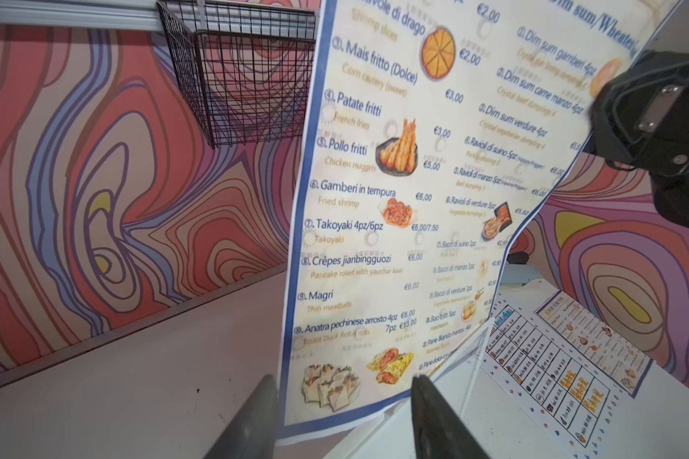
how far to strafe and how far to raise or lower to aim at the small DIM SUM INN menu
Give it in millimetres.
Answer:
right 56 mm, then up 89 mm
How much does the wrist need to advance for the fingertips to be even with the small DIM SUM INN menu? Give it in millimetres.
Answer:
89 mm
